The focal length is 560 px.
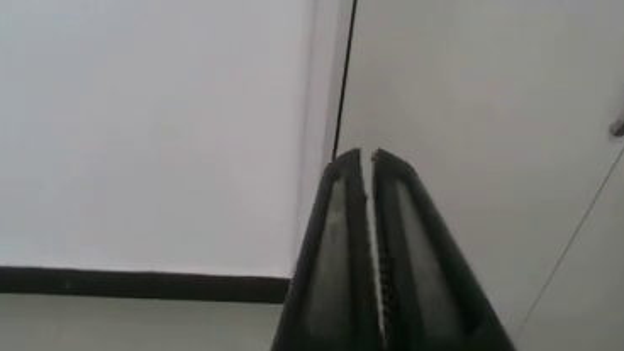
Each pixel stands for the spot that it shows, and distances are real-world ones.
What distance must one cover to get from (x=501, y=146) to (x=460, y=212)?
8.1cm

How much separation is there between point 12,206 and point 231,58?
441 mm

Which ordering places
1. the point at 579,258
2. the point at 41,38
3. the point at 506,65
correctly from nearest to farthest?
the point at 506,65
the point at 579,258
the point at 41,38

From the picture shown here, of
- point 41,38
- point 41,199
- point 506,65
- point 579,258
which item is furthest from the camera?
point 41,199

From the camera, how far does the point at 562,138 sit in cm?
47.4

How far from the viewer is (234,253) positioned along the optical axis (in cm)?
95.4

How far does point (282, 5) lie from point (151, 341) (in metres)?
0.613

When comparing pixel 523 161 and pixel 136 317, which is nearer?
pixel 523 161

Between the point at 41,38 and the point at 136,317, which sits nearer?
the point at 41,38

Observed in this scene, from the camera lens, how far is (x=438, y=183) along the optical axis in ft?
1.641

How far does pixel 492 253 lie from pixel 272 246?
0.460 meters

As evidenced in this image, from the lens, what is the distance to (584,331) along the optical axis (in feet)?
2.186

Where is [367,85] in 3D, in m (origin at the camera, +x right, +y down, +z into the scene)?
(0.043, -0.070, 0.431)

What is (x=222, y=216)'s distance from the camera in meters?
0.899

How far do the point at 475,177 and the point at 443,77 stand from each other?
11.3 centimetres

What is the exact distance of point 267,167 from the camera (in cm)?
83.7

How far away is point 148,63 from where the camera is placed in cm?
73.1

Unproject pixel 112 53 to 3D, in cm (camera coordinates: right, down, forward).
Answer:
(-25.8, -15.8, 72.2)

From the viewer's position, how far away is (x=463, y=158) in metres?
0.483

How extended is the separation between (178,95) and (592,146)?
519 mm

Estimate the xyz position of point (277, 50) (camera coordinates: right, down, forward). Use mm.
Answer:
(-45, -162, 721)

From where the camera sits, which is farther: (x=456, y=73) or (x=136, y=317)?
(x=136, y=317)

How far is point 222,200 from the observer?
0.880 meters
